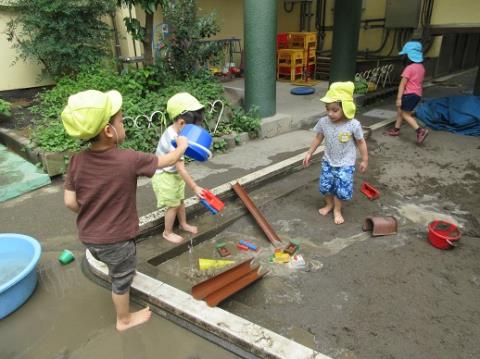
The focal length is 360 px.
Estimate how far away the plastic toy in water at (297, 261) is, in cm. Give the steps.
Endpoints: (287, 263), (306, 263)
Real size ≈ 17.6 cm
Size in pixels = 306 - 287 = 19 px
Distance from the camera = focal length · real size / size in pixels = 360 · 17.6 / 19 = 333.5 cm
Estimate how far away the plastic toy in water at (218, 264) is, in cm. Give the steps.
Endpoints: (198, 262), (234, 262)
Real size ≈ 34.2 cm
Size in pixels = 234 - 198 = 36 px
Distance from the camera = focal length · real size / size in pixels = 360 · 34.2 / 36 = 342.0 cm
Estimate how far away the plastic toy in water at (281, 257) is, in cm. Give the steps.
Endpoints: (272, 257), (290, 257)
Real size ≈ 17.4 cm
Size in pixels = 290 - 272 = 18 px
Distance from the camera = focal length · real size / size in pixels = 360 · 17.4 / 18 = 348.0 cm
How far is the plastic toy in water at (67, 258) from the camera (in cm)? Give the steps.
Endpoints: (58, 257), (74, 257)
Real size ≈ 15.6 cm
Size in pixels = 74 - 58 = 16 px
Distance from the camera = focal length · real size / size in pixels = 360 · 15.6 / 16 = 351.0 cm
